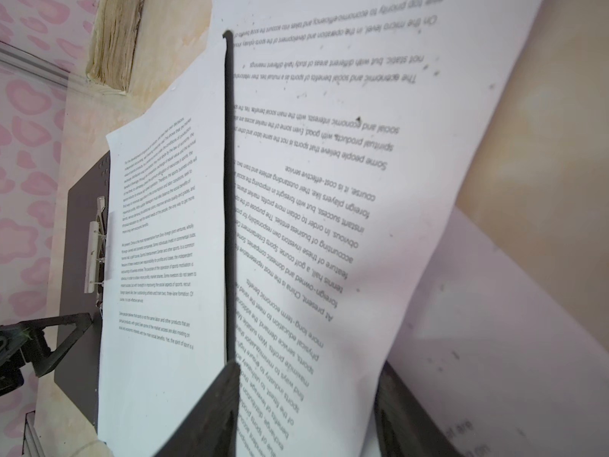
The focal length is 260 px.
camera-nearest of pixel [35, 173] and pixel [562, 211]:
pixel [562, 211]
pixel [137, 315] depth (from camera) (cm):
23.1
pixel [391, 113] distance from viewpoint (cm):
10.1
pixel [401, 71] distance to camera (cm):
10.1
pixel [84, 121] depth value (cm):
45.0
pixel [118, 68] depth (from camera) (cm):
30.1
